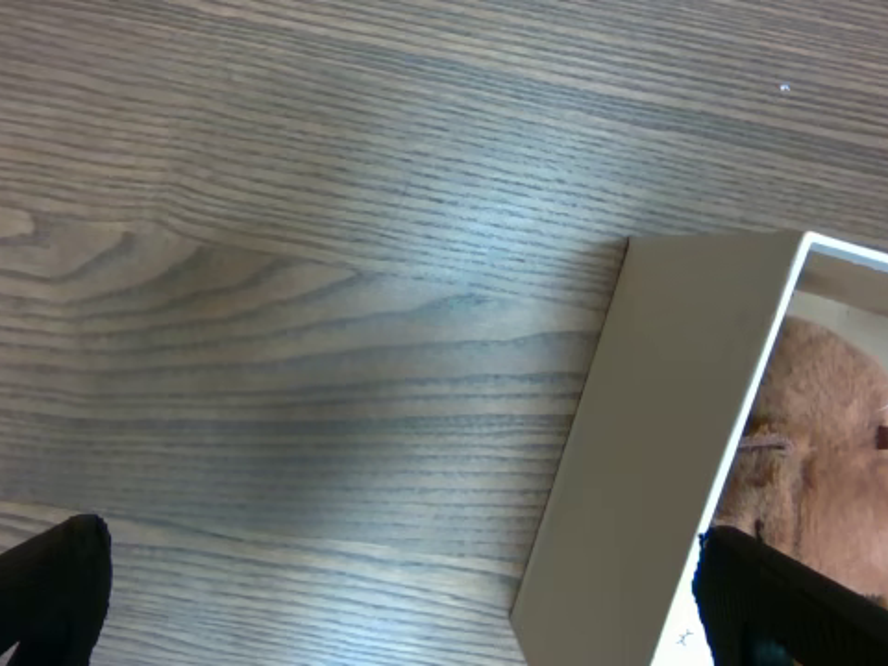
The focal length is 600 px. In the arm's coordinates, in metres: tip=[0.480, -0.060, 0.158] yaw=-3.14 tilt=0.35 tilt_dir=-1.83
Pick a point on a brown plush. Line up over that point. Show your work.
Brown plush: pixel (826, 483)
Going straight down, the gripper lands at: (368, 366)
Error right in the image ~ 0.126 m
Error up in the image ~ -0.016 m
Image right, in the arm's axes = (cos(yaw), sin(yaw)) = (cos(-3.14), sin(-3.14)) = (-1.000, -0.002)
Image up, in the arm's axes = (-sin(yaw), cos(yaw)) = (0.002, -1.000)
Move = error right * image right + error up * image up = 0.126 * (-1.000, -0.002) + (-0.016) * (0.002, -1.000) = (-0.126, 0.016) m
Target = tip + move = (0.480, -0.060) + (-0.126, 0.016) = (0.354, -0.044) m
Length of the move = sqrt((-0.126)**2 + 0.016**2) = 0.127 m
Already lined up (within 0.02 m)? 0.127 >= 0.02, so no
